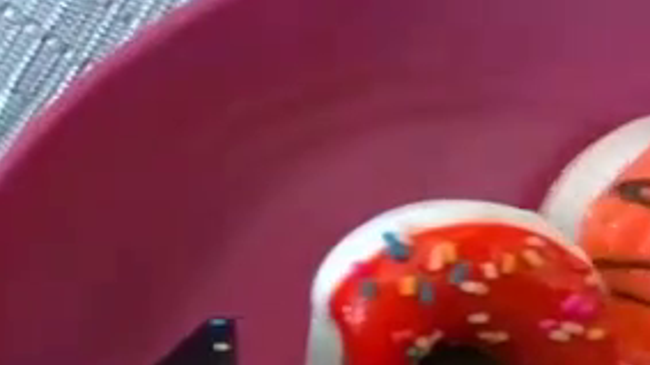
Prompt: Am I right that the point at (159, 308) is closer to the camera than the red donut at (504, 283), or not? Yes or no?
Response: no

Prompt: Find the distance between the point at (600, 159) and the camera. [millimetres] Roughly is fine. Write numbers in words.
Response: one hundred twenty-one millimetres

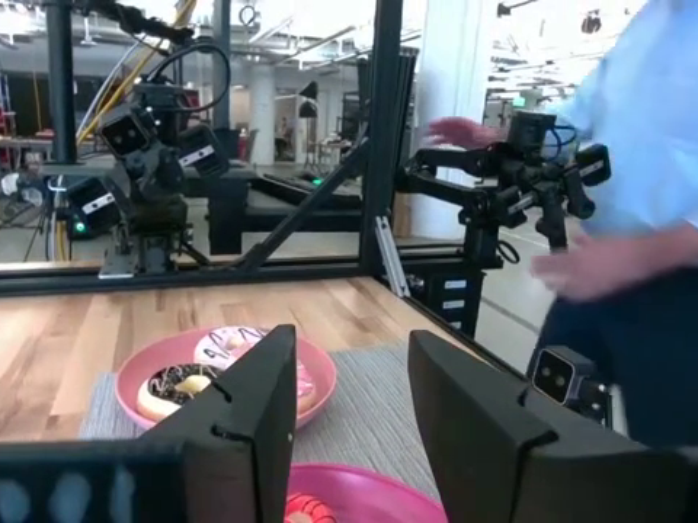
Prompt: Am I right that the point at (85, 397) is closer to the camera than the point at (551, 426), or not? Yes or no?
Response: no

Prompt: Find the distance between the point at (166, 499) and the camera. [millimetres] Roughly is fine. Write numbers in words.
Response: thirty-five millimetres

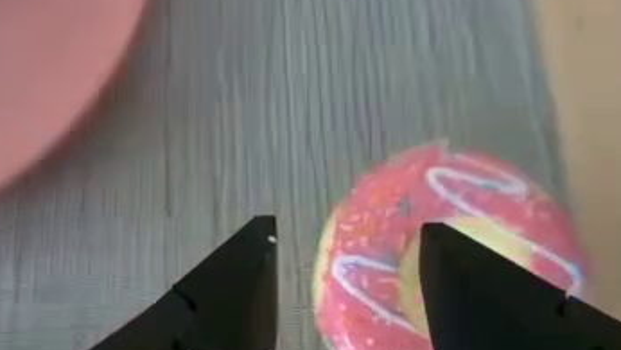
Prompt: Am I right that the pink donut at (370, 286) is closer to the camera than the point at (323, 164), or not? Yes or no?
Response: yes

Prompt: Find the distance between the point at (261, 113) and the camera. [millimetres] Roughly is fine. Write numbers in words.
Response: two hundred fourteen millimetres

